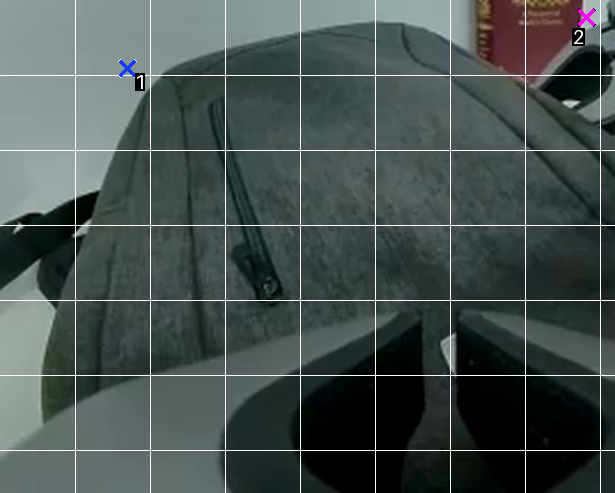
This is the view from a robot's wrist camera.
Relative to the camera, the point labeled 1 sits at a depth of 354 millimeters.
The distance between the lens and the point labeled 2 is 357 millimeters.
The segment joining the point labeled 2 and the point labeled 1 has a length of 678 millimeters.
